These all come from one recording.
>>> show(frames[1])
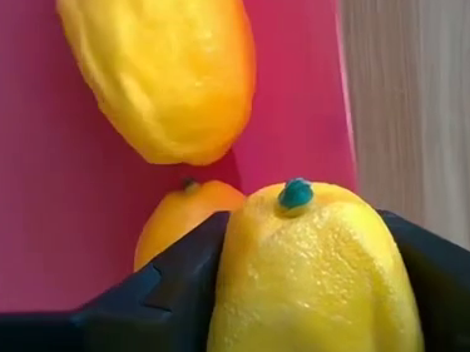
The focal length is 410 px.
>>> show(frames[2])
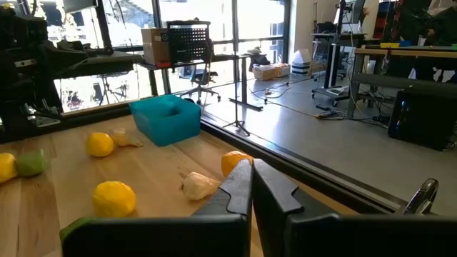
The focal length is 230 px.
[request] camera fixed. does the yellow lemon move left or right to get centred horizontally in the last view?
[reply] right
